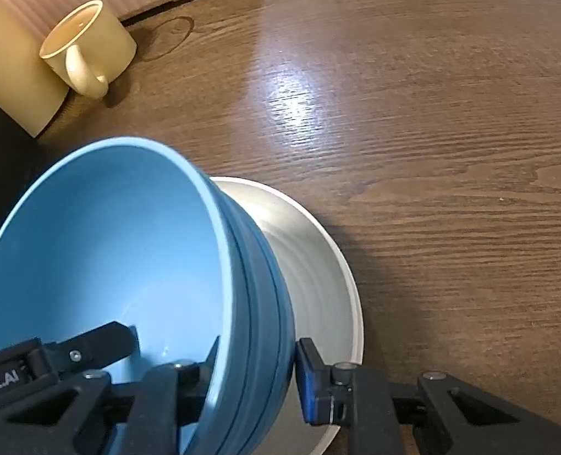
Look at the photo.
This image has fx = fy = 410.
the surface at (337, 371) range from camera = 10 centimetres
the surface at (234, 310) observed depth = 10 centimetres
estimated depth of the surface at (227, 102) = 34 centimetres
